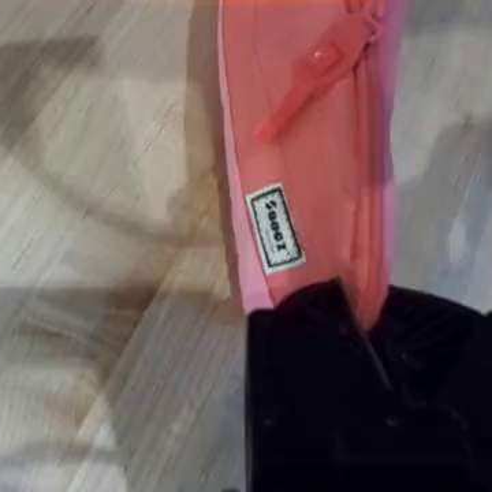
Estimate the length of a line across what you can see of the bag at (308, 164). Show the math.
Actual size ≈ 6.7 cm
Edge pixels: (227, 164), (390, 164)
Size in the image = 390 − 227 = 163 px
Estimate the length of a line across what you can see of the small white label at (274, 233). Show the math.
Actual size ≈ 3.4 cm
Edge pixels: (261, 191), (285, 267)
Size in the image = √((285 − 261)² + (267 − 191)²) = 80 px
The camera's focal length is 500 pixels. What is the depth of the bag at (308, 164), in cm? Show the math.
Distance from the camera = focal length × actual size ÷ size in the image = 500 × 6.7 ÷ 163 = 20.6 cm
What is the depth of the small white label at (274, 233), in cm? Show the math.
Distance from the camera = focal length × actual size ÷ size in the image = 500 × 3.4 ÷ 80 = 21.2 cm
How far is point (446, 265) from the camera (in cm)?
29.8
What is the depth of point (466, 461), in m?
0.104
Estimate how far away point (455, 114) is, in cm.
32.3
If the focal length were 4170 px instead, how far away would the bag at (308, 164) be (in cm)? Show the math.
Distance from the camera = focal length × actual size ÷ size in the image = 4170 × 6.7 ÷ 163 = 171.4 cm
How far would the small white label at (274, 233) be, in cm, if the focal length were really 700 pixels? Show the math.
Distance from the camera = focal length × actual size ÷ size in the image = 700 × 3.4 ÷ 80 = 29.8 cm
